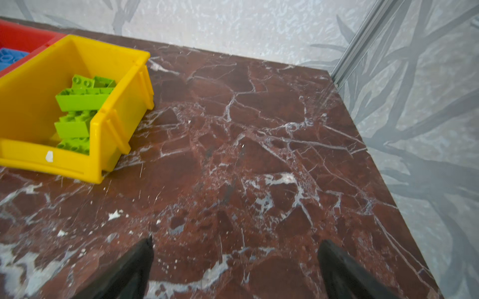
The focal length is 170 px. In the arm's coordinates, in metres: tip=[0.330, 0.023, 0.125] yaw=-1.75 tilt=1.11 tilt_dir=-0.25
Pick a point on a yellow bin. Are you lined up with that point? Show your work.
Yellow bin: at (35, 132)
Going straight down, the gripper lands at: (217, 265)
Offset right in the picture ~ -0.240 m
Offset up in the picture ~ 0.132 m
Picture right, in the arm's axes = (cos(yaw), sin(yaw)) = (cos(-1.75), sin(-1.75)) = (-0.178, -0.984)
Picture up, in the arm's axes = (-sin(yaw), cos(yaw)) = (0.984, -0.178)
Move = offset right * picture right + offset up * picture up = -0.240 * (-0.178, -0.984) + 0.132 * (0.984, -0.178) = (0.173, 0.213) m
Target = tip + move = (0.330, 0.023) + (0.173, 0.213) = (0.503, 0.236) m
Distance to move = sqrt(0.173**2 + 0.213**2) = 0.274 m
Lined up (within 0.02 m)? 0.274 >= 0.02, so no
